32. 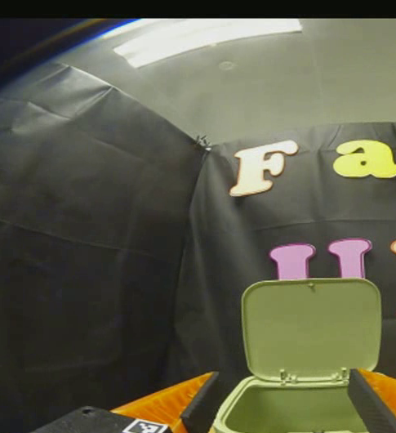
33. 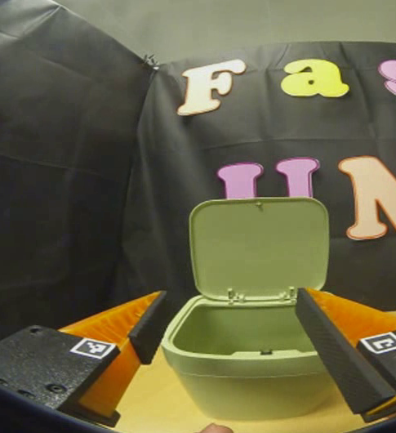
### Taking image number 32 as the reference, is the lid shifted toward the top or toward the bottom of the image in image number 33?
toward the top

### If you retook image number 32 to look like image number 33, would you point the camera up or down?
down

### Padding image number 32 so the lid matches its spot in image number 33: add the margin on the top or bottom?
bottom

